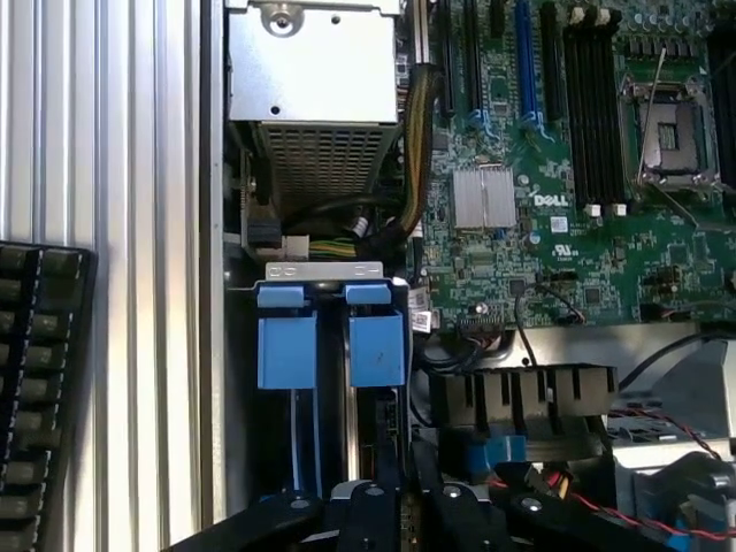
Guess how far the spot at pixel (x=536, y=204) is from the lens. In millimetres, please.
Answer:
326 millimetres
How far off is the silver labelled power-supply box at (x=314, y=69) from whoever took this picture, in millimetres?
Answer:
167 millimetres
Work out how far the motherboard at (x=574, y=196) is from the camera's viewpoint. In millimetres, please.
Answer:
331 millimetres
